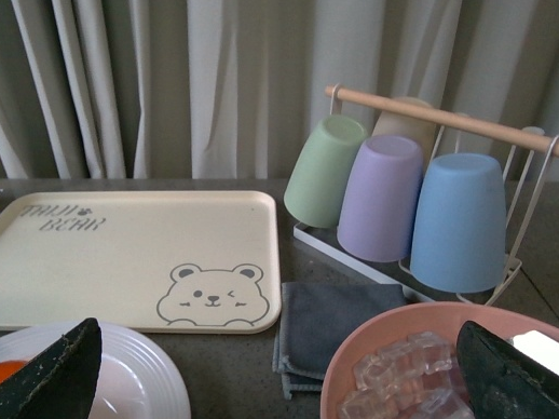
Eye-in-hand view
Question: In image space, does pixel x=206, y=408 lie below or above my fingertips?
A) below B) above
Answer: A)

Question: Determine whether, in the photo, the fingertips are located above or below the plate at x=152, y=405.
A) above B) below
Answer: A)

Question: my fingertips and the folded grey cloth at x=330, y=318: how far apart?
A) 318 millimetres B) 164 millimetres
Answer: A)

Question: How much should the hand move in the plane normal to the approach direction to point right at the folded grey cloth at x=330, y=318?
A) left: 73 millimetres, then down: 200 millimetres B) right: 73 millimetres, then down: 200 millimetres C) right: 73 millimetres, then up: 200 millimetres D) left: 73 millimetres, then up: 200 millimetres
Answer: B)

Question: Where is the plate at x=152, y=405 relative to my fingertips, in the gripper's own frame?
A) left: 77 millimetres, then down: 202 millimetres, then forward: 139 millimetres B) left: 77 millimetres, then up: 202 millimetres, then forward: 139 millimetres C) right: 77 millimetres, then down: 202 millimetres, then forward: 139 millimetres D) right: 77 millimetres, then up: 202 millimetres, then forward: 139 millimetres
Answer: A)

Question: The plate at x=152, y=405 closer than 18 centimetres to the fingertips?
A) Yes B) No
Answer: B)

